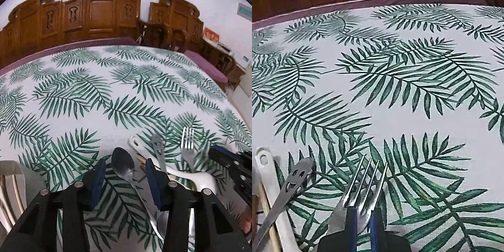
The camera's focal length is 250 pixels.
1. Which is closest to the camera between the point at (394,246) and the point at (284,2)?
point at (394,246)
2. What's the camera's distance to the point at (300,85) (cm)?
31
3. Tell me the distance from the viewpoint to the point at (385,105). Give it in cm.
24
4. Range to the point at (395,15) (cm)?
46
5. Distance from the point at (395,15) to the point at (385,105) (cm)?
30
